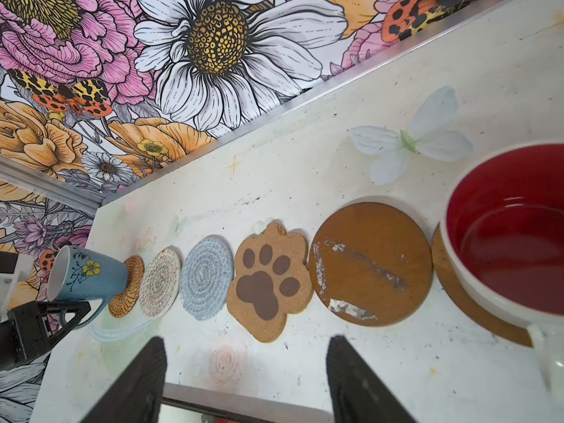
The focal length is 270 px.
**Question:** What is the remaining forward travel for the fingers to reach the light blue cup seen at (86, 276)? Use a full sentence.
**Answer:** For the fingertips to be even with the light blue cup seen at (86, 276), the arm must advance 0.271 m.

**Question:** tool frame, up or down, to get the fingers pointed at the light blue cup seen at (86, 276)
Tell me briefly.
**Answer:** The gripper should go down.

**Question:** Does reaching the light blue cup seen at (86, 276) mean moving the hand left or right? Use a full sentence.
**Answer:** For alignment with the light blue cup seen at (86, 276), the direction of travel is left.

